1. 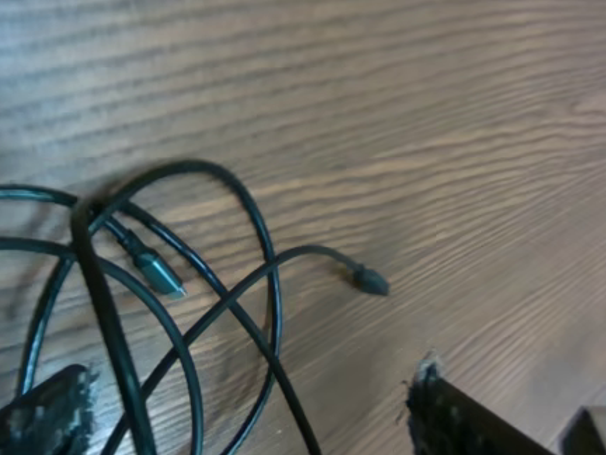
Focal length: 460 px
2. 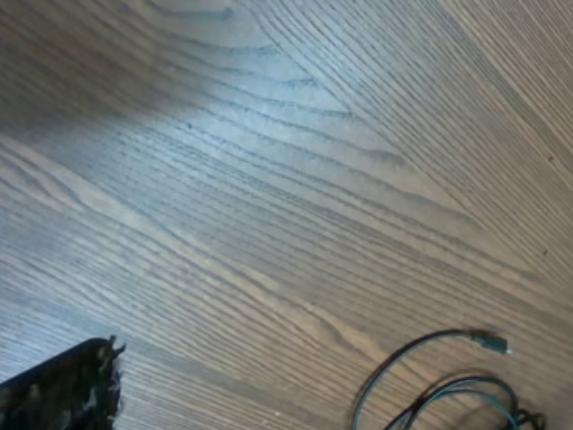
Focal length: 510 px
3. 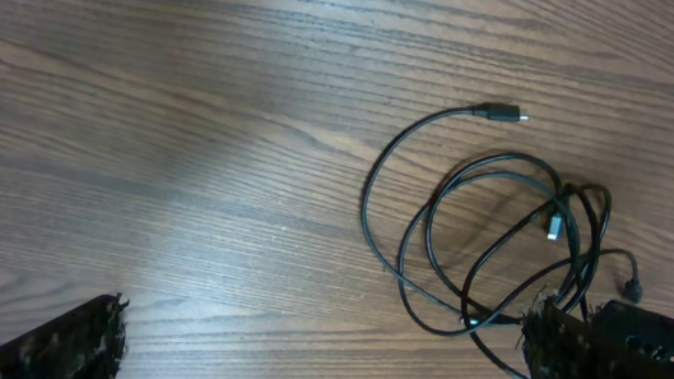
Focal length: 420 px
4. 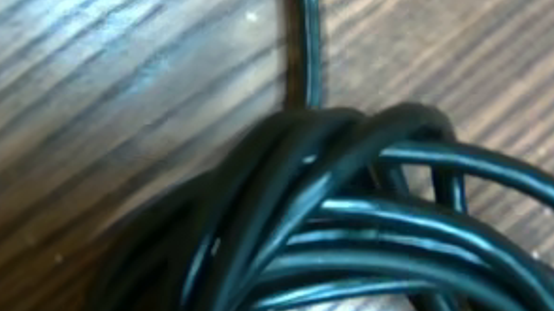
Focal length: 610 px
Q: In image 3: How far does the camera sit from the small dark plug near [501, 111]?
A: Somewhere near 0.304 m.
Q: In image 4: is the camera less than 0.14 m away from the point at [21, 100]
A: Yes.
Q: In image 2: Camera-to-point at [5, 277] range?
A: 0.304 m from the camera.
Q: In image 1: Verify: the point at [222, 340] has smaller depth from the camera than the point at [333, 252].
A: Yes.
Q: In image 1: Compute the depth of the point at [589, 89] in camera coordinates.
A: Maybe 0.456 m.
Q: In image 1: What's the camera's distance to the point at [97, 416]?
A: Approximately 0.187 m.
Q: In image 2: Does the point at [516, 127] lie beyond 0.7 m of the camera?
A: No.
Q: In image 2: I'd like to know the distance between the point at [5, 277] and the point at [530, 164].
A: Best guess: 0.354 m.
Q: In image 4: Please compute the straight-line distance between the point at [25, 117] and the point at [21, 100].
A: They're about 0.003 m apart.
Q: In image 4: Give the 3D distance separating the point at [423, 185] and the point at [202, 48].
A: Best guess: 0.051 m.
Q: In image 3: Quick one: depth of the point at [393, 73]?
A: The point at [393, 73] sits about 0.290 m away.
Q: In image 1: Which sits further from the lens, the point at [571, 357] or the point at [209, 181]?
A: The point at [571, 357] is the more distant one.
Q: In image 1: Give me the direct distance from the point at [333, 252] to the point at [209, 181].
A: Looks like 0.090 m.
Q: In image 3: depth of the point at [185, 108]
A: It's roughly 0.272 m from the lens.
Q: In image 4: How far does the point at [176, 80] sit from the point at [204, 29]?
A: I'd say 0.010 m.
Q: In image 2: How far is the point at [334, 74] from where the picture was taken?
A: Looks like 0.308 m.
